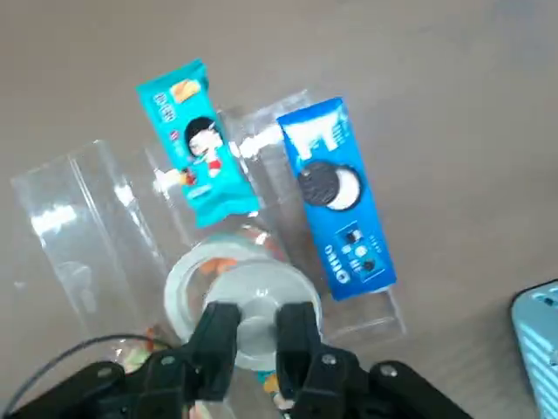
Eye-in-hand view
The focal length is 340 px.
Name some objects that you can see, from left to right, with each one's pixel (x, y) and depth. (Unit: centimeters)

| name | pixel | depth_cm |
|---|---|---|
| clear plastic tray | [112, 233] | 39.3 |
| teal snack package | [178, 105] | 25.5 |
| blue Oreo cookie package | [325, 160] | 29.7 |
| light blue device | [534, 311] | 35.8 |

